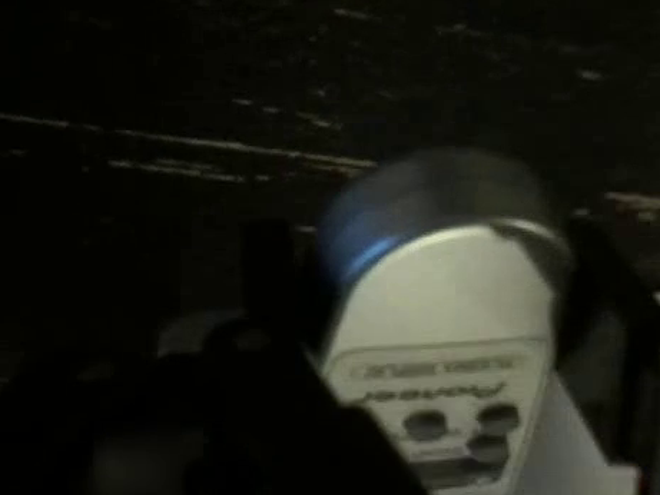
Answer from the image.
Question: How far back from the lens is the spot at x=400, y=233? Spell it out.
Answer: Fifteen centimetres

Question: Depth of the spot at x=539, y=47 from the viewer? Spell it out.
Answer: Thirty-three centimetres

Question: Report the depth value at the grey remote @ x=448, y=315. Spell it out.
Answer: Sixteen centimetres

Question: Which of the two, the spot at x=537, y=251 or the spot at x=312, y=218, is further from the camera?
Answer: The spot at x=312, y=218

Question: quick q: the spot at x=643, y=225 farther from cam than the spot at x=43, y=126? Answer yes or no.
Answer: Yes

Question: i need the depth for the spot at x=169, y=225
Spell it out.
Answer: Thirty-five centimetres

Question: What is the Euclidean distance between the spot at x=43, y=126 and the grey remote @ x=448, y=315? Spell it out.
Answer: Twenty centimetres

